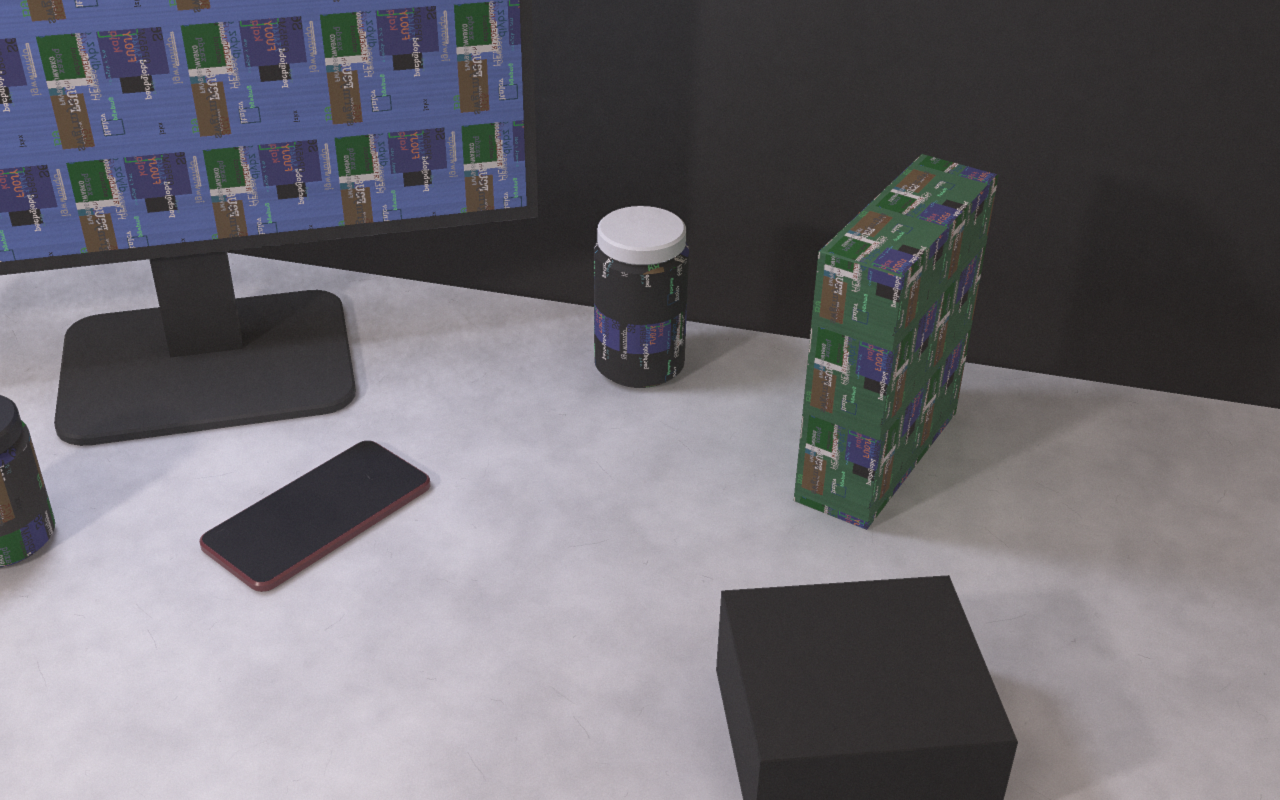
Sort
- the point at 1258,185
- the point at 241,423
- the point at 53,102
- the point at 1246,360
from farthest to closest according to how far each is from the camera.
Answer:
the point at 1246,360
the point at 1258,185
the point at 241,423
the point at 53,102

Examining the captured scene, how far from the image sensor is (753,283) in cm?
133.7

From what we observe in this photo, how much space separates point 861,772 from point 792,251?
0.636m

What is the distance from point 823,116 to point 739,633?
55.6cm

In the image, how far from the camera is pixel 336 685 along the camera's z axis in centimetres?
87.9

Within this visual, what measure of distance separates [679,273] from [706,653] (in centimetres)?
30.7

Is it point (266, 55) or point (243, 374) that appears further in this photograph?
point (243, 374)

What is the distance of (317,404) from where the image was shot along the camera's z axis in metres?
1.093

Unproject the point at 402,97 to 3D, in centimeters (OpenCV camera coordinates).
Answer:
(-17.2, -21.9, 105.1)

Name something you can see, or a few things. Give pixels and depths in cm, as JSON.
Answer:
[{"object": "jar", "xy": [640, 296], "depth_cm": 107.7}, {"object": "box", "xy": [860, 694], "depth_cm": 78.8}]

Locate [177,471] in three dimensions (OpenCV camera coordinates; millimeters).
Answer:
(-331, 51, 1042)

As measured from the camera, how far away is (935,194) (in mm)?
967

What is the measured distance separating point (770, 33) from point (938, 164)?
25.8 cm

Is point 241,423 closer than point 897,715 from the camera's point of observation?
No

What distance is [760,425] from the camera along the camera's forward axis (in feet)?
3.598

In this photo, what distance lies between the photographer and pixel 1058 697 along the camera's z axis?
88.0 cm

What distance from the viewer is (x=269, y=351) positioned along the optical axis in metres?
1.148

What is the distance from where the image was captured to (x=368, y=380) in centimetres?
113.6
